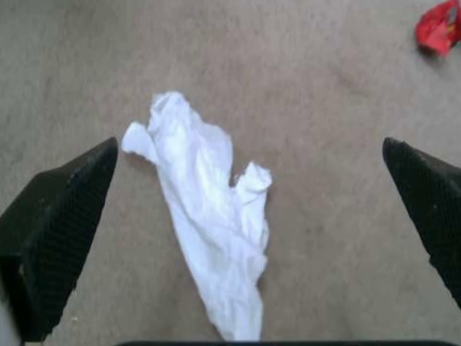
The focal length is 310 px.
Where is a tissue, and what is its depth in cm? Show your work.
Pixel: (209, 208)
Endpoints: (176, 233), (270, 185)
Apparent span = √((270 − 176)² + (233 − 185)²) = 106 px
Actual span ≈ 7.7 cm
Depth = focal length × actual span / apparent span = 310 × 7.7 / 106 = 22.5 cm
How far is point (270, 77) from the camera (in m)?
0.285
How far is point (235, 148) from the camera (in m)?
0.253
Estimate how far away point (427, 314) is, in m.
0.227
